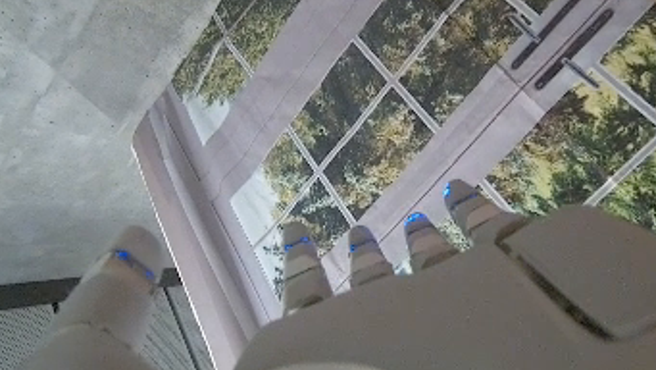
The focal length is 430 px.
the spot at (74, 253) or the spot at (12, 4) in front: the spot at (12, 4)
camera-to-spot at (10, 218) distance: 1.212 m
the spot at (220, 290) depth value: 0.842 m
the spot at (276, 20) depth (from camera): 0.868 m
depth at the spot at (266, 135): 0.851 m
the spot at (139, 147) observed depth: 1.092 m
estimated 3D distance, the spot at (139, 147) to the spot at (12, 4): 0.358 m
